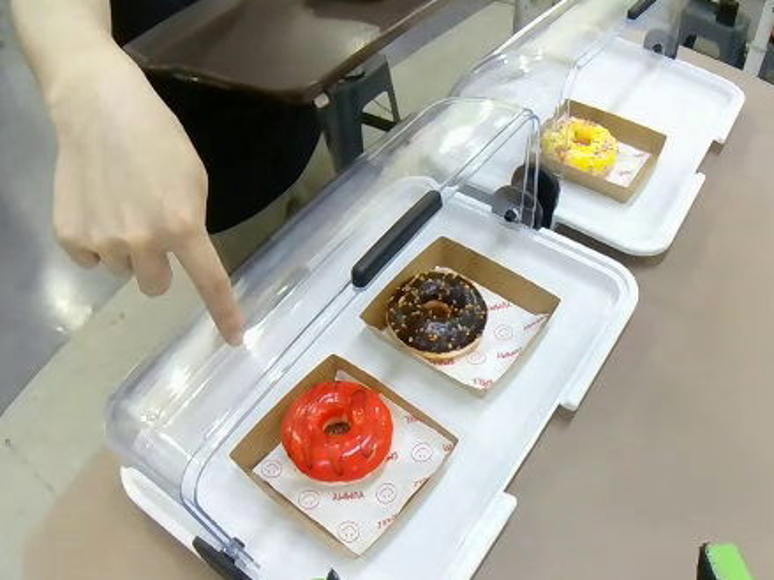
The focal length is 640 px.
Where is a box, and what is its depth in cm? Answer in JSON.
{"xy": [522, 295], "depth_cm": 61.4}
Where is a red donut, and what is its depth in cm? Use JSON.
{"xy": [337, 431], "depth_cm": 52.7}
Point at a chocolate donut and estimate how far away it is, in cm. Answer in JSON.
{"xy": [436, 312], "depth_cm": 58.3}
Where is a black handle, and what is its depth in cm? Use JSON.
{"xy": [424, 210], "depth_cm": 41.6}
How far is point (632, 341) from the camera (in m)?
0.614
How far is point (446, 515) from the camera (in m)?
0.507
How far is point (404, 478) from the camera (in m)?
0.522
